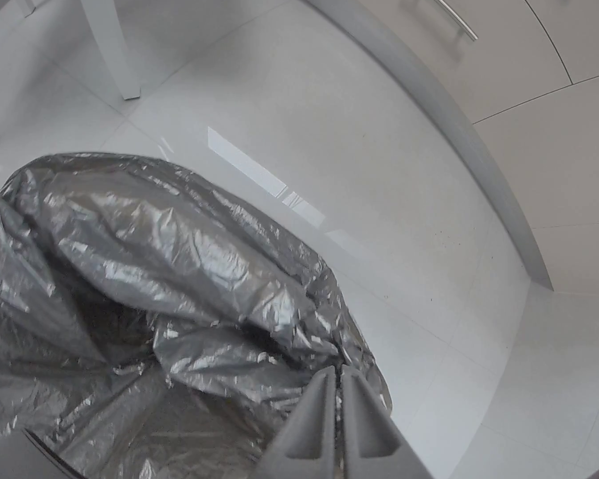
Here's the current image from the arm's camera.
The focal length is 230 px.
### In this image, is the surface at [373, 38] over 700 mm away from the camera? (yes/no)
no

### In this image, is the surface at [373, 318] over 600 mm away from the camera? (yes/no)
no

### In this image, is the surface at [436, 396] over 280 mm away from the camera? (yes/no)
yes

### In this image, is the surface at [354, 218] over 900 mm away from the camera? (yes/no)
no

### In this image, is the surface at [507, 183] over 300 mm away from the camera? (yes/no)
yes

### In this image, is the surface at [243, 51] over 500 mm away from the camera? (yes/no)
no

